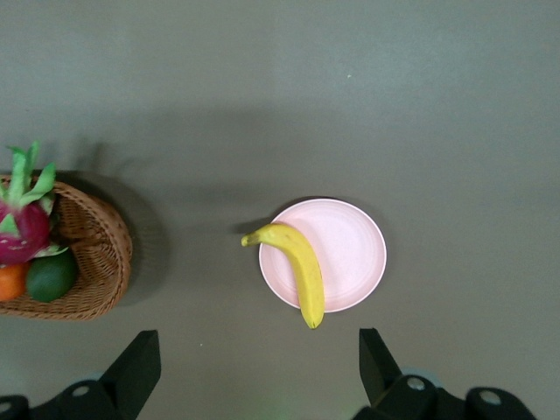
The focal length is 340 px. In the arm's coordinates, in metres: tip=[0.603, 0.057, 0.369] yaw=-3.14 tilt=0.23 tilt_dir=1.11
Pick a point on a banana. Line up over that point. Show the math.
Banana: at (278, 235)
Spot straight below the gripper: (297, 174)
Error right in the image ~ -0.025 m
Error up in the image ~ -0.083 m
Image right, in the arm's axes = (cos(yaw), sin(yaw)) = (cos(-3.14), sin(-3.14)) = (-1.000, -0.002)
Image up, in the arm's axes = (-sin(yaw), cos(yaw)) = (0.002, -1.000)
Move = error right * image right + error up * image up = -0.025 * (-1.000, -0.002) + (-0.083) * (0.002, -1.000) = (0.025, 0.083) m
New position = tip + move = (0.603, 0.057) + (0.025, 0.083) = (0.628, 0.140) m
Distance to move = sqrt(0.025**2 + 0.083**2) = 0.087 m
Already lined up (within 0.02 m)? 0.087 >= 0.02, so no
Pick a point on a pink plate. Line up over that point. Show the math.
Pink plate: at (345, 238)
Spot straight below the gripper: (297, 174)
Error right in the image ~ 0.075 m
Error up in the image ~ -0.100 m
Image right, in the arm's axes = (cos(yaw), sin(yaw)) = (cos(-3.14), sin(-3.14)) = (-1.000, -0.002)
Image up, in the arm's axes = (-sin(yaw), cos(yaw)) = (0.002, -1.000)
Move = error right * image right + error up * image up = 0.075 * (-1.000, -0.002) + (-0.100) * (0.002, -1.000) = (-0.075, 0.100) m
New position = tip + move = (0.603, 0.057) + (-0.075, 0.100) = (0.528, 0.157) m
Distance to move = sqrt((-0.075)**2 + 0.100**2) = 0.125 m
Already lined up (within 0.02 m)? 0.125 >= 0.02, so no
